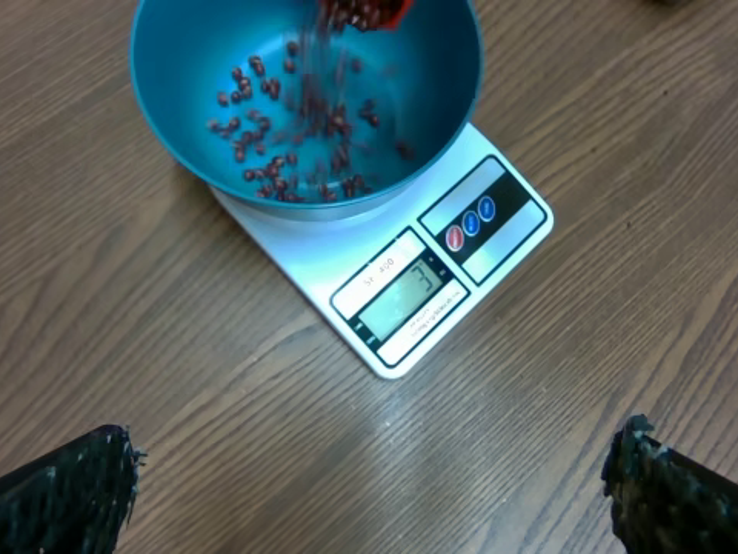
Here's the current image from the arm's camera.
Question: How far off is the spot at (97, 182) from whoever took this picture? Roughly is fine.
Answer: approx. 323 millimetres

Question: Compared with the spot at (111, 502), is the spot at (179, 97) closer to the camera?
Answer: no

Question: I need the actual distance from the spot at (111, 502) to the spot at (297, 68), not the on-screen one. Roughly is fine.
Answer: approx. 271 millimetres

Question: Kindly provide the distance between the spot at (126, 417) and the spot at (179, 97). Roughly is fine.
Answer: approx. 181 millimetres

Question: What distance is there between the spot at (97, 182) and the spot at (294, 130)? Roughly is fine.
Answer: approx. 135 millimetres

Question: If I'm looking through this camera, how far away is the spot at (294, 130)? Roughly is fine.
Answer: approx. 297 millimetres

